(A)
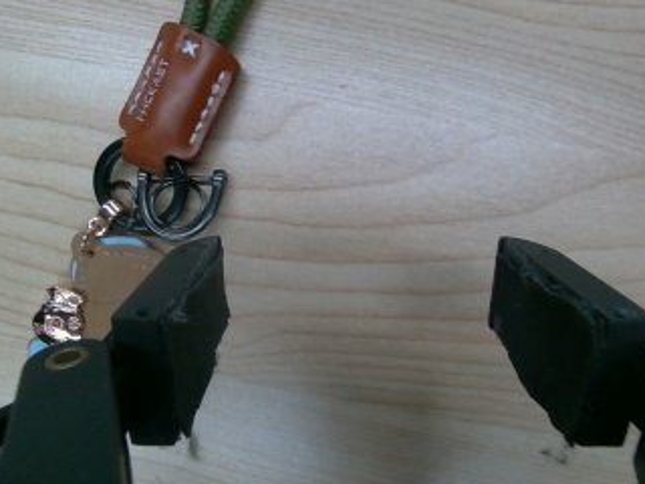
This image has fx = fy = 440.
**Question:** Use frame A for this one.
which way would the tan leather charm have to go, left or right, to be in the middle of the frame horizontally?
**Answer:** right

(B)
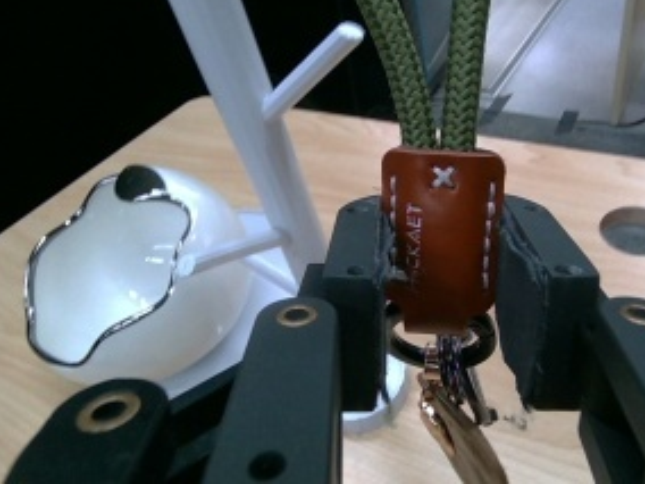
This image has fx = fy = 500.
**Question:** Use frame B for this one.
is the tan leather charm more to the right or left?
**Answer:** right

